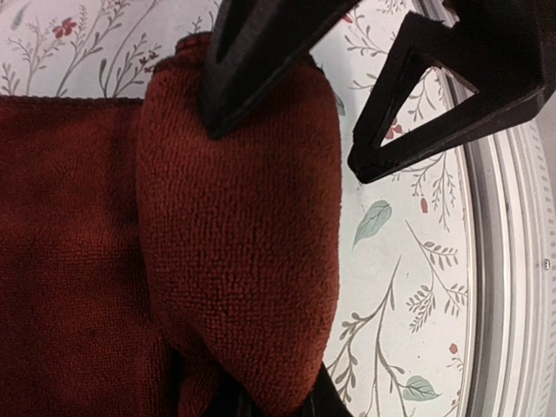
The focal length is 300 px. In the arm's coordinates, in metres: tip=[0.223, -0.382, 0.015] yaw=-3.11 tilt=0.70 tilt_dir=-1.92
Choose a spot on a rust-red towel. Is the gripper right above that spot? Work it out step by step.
Rust-red towel: pixel (168, 255)
Spot straight below the gripper: (276, 353)
Error right in the picture ≈ -0.034 m
Error up in the picture ≈ 0.033 m
Picture right, in the arm's axes = (cos(yaw), sin(yaw)) = (cos(-3.11), sin(-3.11)) = (-1.000, -0.032)
Picture up, in the arm's axes = (-sin(yaw), cos(yaw)) = (0.032, -1.000)
Move = error right * picture right + error up * picture up = -0.034 * (-1.000, -0.032) + 0.033 * (0.032, -1.000) = (0.035, -0.032) m
Goal = tip + move = (0.223, -0.382) + (0.035, -0.032) = (0.258, -0.414) m
Length of the move = sqrt(0.035^2 + (-0.032)^2) = 0.047 m
Lined up (within 0.02 m)? 0.047 >= 0.02, so no
